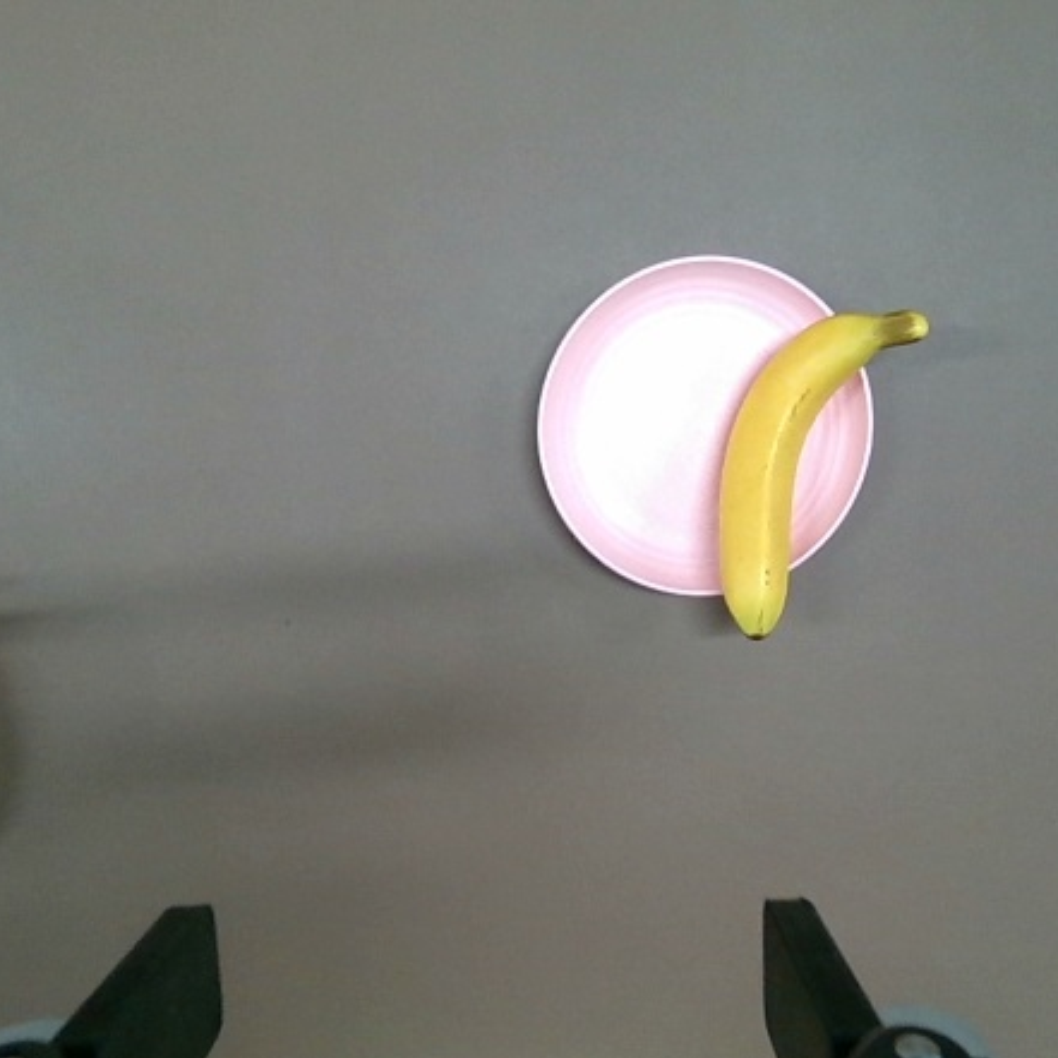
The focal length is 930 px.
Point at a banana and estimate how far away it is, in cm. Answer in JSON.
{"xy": [785, 459], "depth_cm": 51.8}
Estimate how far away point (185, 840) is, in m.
0.606
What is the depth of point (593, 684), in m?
0.589
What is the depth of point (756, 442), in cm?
51.5
